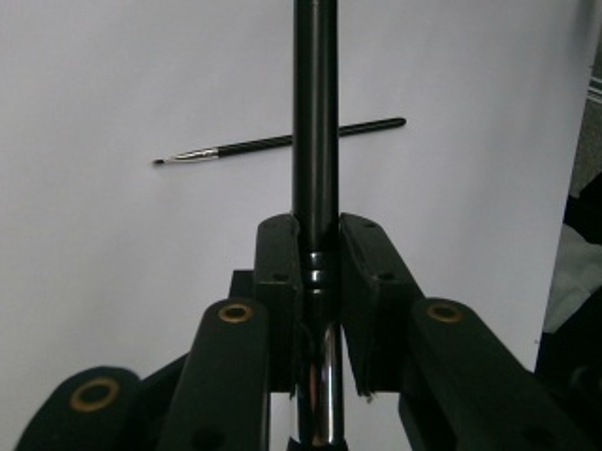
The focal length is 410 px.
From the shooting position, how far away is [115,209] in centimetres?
21.1

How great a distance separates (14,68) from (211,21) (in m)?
0.125

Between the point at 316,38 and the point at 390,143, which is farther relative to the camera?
the point at 390,143

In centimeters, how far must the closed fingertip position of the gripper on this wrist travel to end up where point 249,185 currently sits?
11.9

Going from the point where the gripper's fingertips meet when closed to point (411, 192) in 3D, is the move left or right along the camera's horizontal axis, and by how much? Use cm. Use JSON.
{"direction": "right", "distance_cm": 5.9}

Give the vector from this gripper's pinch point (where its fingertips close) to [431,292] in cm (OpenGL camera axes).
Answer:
(6.5, -2.7, -10.1)

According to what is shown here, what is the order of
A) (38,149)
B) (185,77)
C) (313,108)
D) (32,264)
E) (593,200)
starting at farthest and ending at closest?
(593,200), (185,77), (38,149), (32,264), (313,108)

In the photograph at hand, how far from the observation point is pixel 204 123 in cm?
23.6

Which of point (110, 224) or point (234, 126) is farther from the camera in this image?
point (234, 126)

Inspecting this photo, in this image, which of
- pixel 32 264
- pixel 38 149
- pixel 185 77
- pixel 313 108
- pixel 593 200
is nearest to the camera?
pixel 313 108

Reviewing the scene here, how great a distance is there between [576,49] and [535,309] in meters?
0.192

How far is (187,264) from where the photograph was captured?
0.671 feet

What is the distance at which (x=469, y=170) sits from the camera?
0.245 meters

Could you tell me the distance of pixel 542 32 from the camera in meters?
0.293

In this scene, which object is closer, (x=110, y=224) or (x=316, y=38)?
(x=316, y=38)

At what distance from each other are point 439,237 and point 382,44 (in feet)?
0.450

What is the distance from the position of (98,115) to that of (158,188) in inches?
2.42

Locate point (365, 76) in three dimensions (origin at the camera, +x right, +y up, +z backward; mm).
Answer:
(41, 95, -263)

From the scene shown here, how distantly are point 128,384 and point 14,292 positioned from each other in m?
0.178

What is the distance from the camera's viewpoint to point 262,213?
220 mm

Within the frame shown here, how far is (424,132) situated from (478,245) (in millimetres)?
74

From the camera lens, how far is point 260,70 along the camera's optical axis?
0.837ft

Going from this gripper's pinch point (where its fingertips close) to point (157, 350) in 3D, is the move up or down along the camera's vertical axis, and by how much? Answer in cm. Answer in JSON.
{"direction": "down", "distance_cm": 5.1}

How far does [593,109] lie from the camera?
1034 millimetres

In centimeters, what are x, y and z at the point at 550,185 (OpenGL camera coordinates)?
(14.6, 2.4, -24.8)

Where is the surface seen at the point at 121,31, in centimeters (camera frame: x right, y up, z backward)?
(-11.6, 12.6, -25.5)

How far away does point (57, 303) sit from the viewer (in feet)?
0.622
